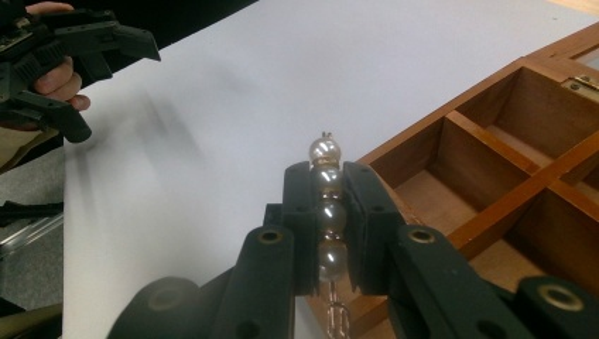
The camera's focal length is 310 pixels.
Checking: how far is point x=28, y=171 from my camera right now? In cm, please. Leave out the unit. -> 144.7
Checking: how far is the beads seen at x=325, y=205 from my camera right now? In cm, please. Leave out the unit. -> 9.1
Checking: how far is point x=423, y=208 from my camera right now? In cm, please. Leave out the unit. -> 20.2
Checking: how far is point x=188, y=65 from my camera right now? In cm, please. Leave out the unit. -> 38.3
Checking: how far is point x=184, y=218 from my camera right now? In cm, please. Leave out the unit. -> 24.7
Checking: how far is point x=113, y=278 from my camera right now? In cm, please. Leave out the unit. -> 23.0
